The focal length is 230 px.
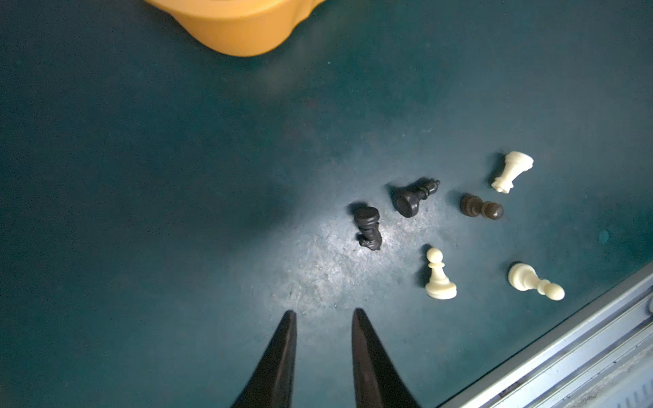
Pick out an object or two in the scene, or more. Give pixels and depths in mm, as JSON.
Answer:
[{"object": "metal rail", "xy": [565, 353], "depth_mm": 210}, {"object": "brown pawn", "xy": [480, 208], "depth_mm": 166}, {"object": "black bishop", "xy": [413, 197], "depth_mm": 154}, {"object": "cream rook", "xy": [513, 171], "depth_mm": 170}, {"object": "black knight", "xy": [368, 227], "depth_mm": 155}]

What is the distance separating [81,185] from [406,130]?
21.1 centimetres

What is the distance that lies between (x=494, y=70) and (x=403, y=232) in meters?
0.130

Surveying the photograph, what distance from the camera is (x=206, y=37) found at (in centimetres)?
11.8

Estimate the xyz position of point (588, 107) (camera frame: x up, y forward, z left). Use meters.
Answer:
(0.069, 0.183, -0.214)

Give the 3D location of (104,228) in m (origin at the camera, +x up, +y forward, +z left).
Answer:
(-0.017, 0.142, 0.136)

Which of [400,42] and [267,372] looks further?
[400,42]

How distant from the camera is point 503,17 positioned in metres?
0.164

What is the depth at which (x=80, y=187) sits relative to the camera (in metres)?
0.138

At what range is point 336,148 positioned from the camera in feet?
0.516

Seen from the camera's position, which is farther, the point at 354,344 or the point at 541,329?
the point at 541,329

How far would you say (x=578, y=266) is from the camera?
0.202 metres

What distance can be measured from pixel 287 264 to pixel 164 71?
5.40 inches

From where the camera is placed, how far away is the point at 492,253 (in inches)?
7.35

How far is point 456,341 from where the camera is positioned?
0.191 meters

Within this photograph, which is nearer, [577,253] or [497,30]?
[497,30]

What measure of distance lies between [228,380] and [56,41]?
0.225m

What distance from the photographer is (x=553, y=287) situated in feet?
0.542
